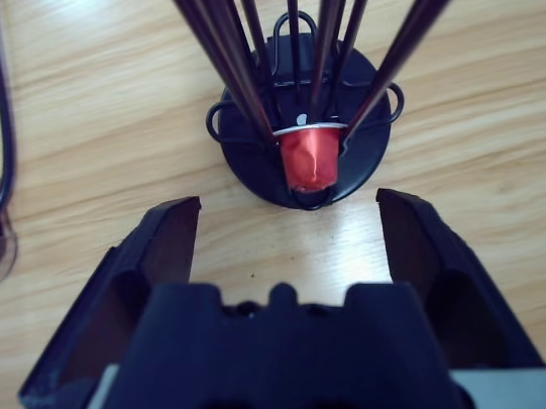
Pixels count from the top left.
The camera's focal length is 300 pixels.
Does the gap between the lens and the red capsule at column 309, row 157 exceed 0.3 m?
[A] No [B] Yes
[A] No
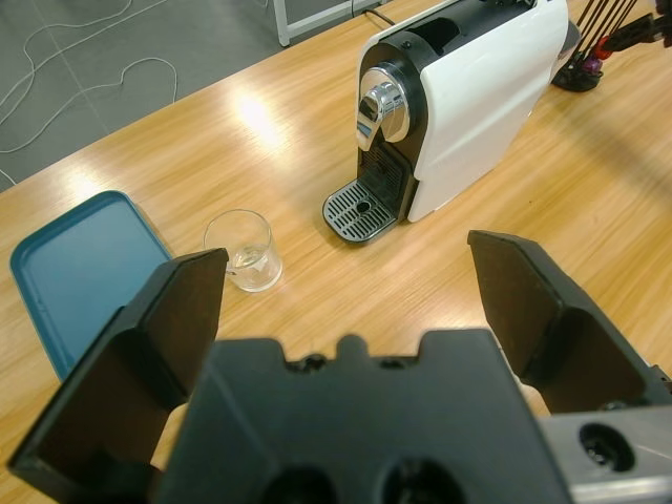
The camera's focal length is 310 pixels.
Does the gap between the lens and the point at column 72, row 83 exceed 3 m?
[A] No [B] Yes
[A] No
